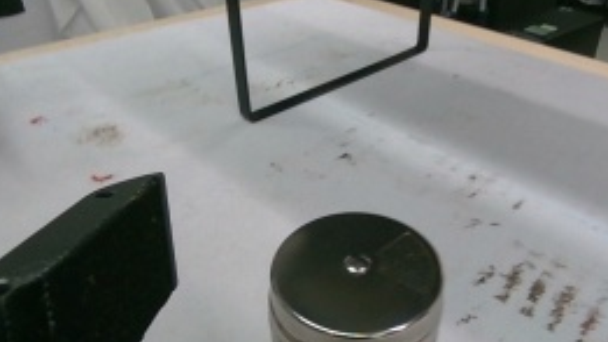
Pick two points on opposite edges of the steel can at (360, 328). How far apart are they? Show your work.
Real size ≈ 3.7 cm
Opposite edges: (271, 328), (436, 328)
Size in the image = 436 - 271 = 165 px
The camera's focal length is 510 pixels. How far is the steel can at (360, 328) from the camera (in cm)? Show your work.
Depth = focal length × real size / size in the image = 510 × 3.7 / 165 = 11.4 cm
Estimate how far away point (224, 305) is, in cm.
20.6
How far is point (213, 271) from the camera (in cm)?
22.2
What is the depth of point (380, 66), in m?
0.423
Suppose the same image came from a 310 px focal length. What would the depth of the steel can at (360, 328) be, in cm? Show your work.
Depth = focal length × real size / size in the image = 310 × 3.7 / 165 = 7.0 cm
